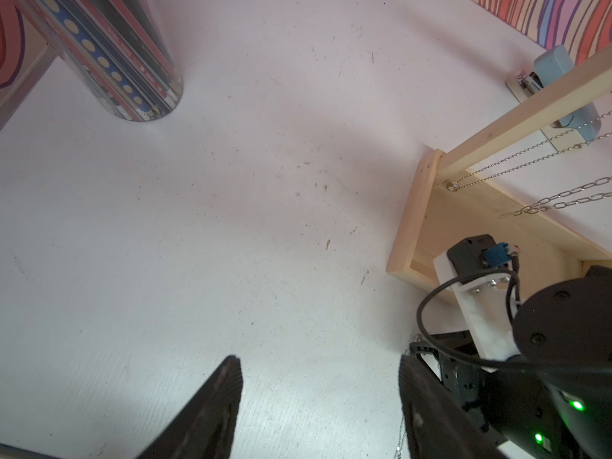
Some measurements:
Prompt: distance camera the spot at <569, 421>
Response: Depth: 0.117 m.

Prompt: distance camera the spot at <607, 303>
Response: Depth: 0.119 m.

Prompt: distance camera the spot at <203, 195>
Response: Depth: 0.274 m.

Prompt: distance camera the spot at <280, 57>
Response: Depth: 0.322 m.

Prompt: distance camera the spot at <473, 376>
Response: Depth: 0.196 m.

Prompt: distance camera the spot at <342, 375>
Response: Depth: 0.270 m.

